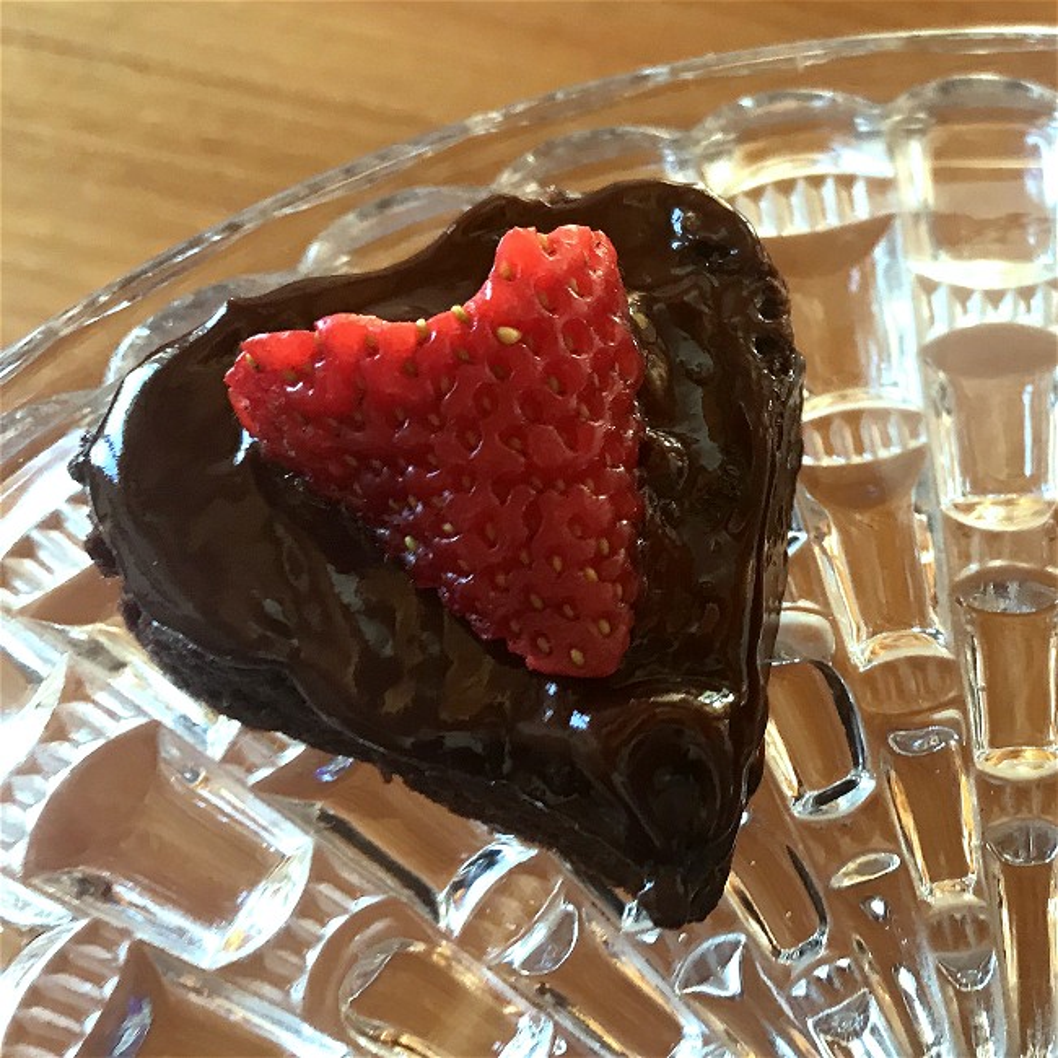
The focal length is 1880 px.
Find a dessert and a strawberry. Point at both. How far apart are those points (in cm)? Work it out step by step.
Dessert: at (425, 663), depth ≈ 15.3 cm
Strawberry: at (480, 443), depth ≈ 14.6 cm
Difference across the image ≈ 1.8 cm
Depth difference = 15.3 − 14.6 = 0.7 cm
Straight-line distance = √(difference across the image² + depth difference²) = √(1.8² + 0.7²) = 1.9 cm
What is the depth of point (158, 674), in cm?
17.4
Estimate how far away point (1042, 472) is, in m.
0.186
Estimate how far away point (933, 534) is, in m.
0.186
